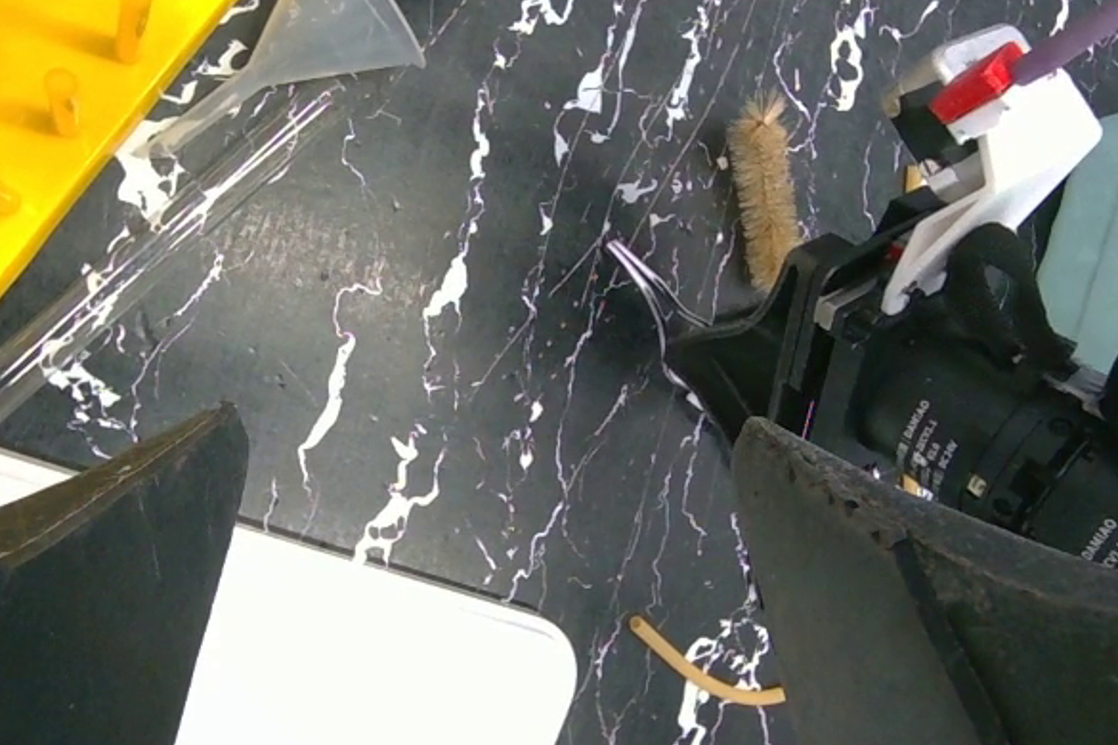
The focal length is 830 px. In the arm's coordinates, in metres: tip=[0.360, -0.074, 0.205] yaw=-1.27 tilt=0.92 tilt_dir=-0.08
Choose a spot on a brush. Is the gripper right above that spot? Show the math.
Brush: pixel (761, 165)
Where the gripper would land: (275, 358)
Error right in the picture ≈ 0.220 m
Error up in the picture ≈ 0.086 m
Picture right, in the arm's axes = (cos(yaw), sin(yaw)) = (cos(-1.27), sin(-1.27)) = (0.296, -0.955)
Picture up, in the arm's axes = (-sin(yaw), cos(yaw)) = (0.955, 0.296)
Move = error right × picture right + error up × picture up = 0.220 × (0.296, -0.955) + 0.086 × (0.955, 0.296) = (0.147, -0.185) m
Target = tip + move = (0.360, -0.074) + (0.147, -0.185) = (0.507, -0.259) m
Length of the move = √(0.147² + (-0.185)²) = 0.236 m
Lined up (within 0.02 m)? 0.236 ≥ 0.02, so no
